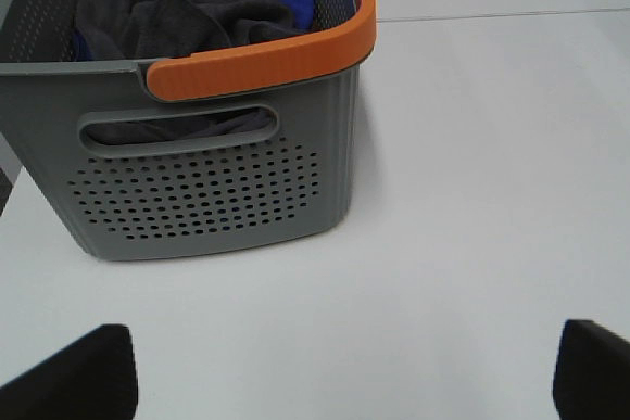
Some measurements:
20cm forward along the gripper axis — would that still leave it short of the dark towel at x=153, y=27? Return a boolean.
True

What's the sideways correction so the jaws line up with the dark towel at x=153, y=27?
15.4cm to the left

